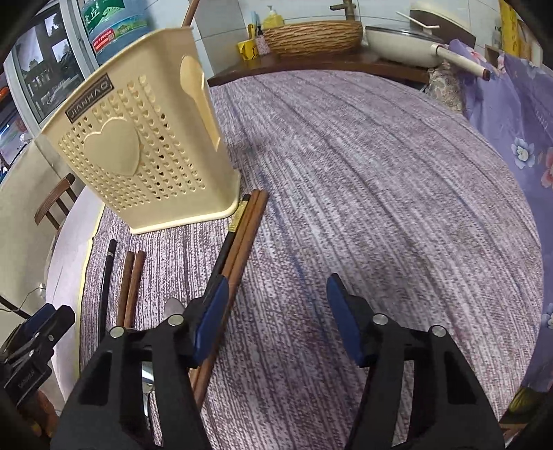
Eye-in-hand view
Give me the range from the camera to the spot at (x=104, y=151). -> Approximately 11.0 centimetres
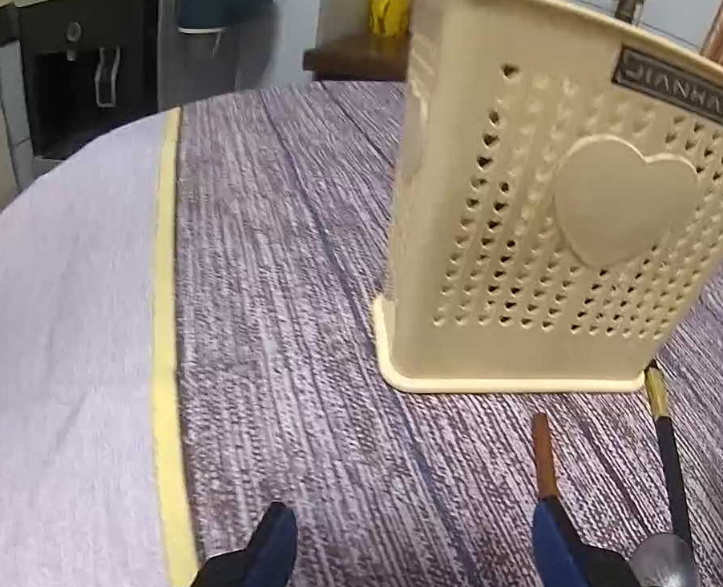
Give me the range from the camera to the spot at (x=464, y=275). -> Approximately 16.3 centimetres
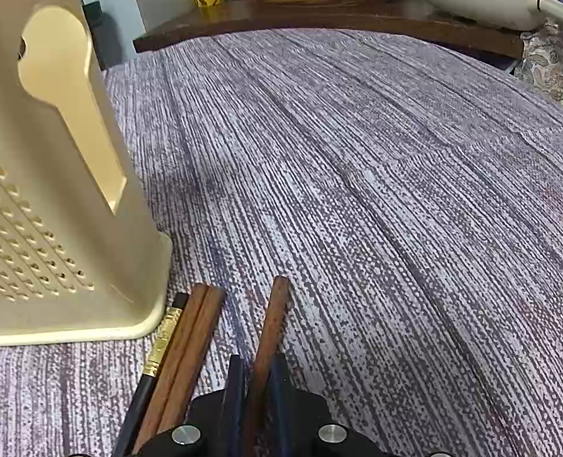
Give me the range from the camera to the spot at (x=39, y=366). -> Approximately 13.3 centimetres
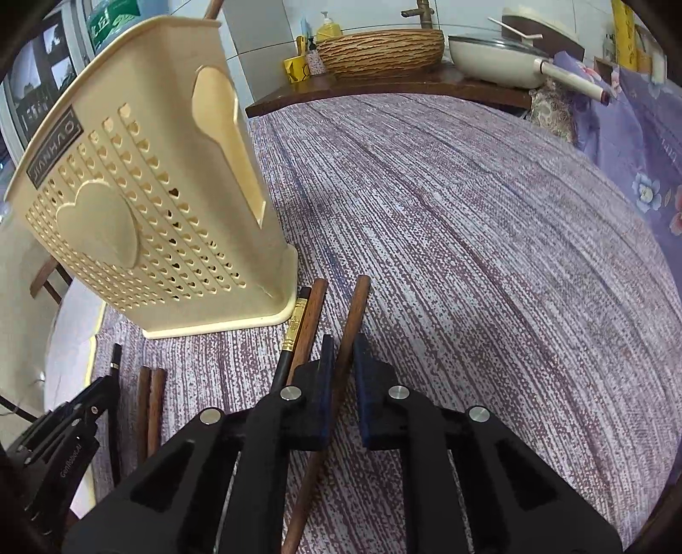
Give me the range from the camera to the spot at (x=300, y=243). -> Approximately 18.5 centimetres
